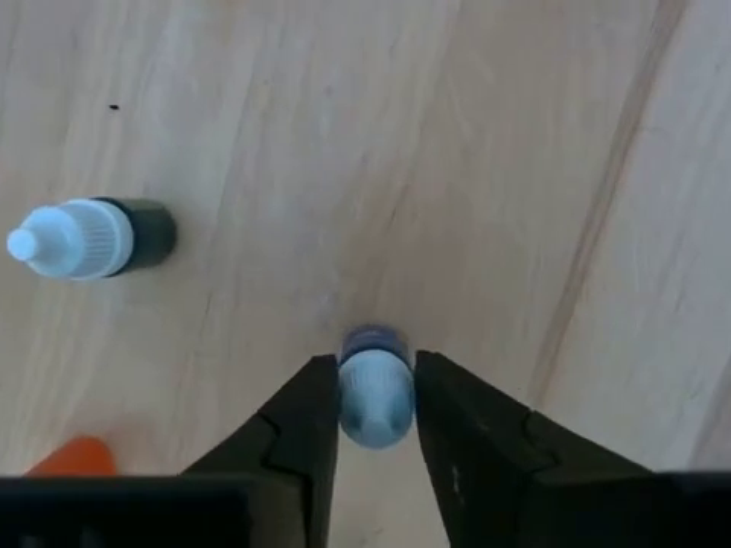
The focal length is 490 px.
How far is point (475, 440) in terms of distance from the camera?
0.238 ft

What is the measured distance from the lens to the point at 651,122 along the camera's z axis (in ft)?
0.416

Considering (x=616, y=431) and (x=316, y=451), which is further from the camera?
(x=616, y=431)

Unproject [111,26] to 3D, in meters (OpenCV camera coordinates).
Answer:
(-0.066, -0.065, 0.123)

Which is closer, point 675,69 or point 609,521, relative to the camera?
point 609,521

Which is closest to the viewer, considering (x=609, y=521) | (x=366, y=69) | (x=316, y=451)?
(x=609, y=521)

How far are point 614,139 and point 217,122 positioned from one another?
0.330ft

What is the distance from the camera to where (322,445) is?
7.1 centimetres

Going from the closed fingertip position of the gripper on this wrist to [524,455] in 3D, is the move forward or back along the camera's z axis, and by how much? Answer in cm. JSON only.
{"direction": "back", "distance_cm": 4.7}

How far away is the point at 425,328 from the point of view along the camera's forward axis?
0.132 meters

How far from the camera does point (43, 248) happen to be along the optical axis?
0.287ft

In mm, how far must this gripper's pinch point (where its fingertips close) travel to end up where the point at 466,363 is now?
35

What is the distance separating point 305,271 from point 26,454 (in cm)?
10.0

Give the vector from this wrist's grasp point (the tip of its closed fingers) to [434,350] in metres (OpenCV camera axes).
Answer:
(0.017, 0.000, 0.023)

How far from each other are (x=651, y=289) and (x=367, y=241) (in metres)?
0.074

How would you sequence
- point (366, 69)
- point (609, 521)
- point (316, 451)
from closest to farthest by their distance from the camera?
point (609, 521) < point (316, 451) < point (366, 69)

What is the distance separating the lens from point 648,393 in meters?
0.135

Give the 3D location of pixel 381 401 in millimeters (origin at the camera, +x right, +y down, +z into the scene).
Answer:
(3, 24, 95)

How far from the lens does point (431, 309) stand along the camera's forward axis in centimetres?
13.2

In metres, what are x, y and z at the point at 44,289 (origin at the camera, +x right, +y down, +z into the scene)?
(-0.090, 0.004, 0.131)

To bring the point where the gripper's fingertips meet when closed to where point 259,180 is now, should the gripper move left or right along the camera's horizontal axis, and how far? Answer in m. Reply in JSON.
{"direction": "left", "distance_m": 0.029}

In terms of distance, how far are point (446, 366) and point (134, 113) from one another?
102 millimetres

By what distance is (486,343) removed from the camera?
0.436 ft

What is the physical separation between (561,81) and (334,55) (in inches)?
2.23

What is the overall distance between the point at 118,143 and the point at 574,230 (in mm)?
121

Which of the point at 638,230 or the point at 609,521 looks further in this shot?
the point at 638,230

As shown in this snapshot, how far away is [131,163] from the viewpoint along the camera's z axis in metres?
0.127
